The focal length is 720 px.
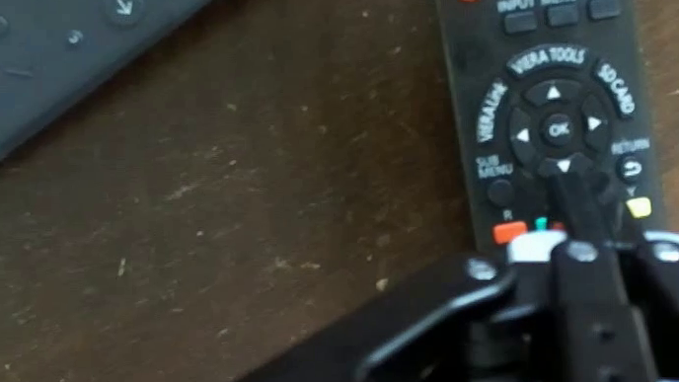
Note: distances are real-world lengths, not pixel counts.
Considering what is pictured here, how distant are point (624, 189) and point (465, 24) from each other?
0.057 m

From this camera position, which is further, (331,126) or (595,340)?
(331,126)

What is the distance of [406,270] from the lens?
0.662 feet

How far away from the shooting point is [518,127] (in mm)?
171

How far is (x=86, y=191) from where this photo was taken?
0.205 meters

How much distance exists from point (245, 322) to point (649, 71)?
0.432 feet

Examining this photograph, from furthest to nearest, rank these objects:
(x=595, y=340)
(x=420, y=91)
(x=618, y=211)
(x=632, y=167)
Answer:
1. (x=420, y=91)
2. (x=632, y=167)
3. (x=618, y=211)
4. (x=595, y=340)

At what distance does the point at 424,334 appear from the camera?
0.344 ft

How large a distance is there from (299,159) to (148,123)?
4.1 cm

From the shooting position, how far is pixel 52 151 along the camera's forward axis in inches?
8.03

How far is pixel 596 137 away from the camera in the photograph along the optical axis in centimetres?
16.9

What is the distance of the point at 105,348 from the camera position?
21.0 cm

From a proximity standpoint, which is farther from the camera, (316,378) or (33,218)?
(33,218)

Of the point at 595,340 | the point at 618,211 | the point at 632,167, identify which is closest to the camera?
the point at 595,340

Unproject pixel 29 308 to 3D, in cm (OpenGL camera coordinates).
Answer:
(-8.1, -3.1, -21.0)

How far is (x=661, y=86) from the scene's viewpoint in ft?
0.629

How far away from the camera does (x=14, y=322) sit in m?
0.211

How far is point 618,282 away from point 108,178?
0.460 ft

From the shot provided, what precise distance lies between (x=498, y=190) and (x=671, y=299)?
69 millimetres

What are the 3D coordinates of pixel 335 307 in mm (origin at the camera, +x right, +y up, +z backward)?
(-1, -32, -204)

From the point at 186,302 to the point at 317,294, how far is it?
3.5 centimetres

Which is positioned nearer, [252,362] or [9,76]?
[9,76]

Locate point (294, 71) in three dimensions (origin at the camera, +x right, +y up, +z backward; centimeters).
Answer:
(-1.2, 3.2, -19.7)
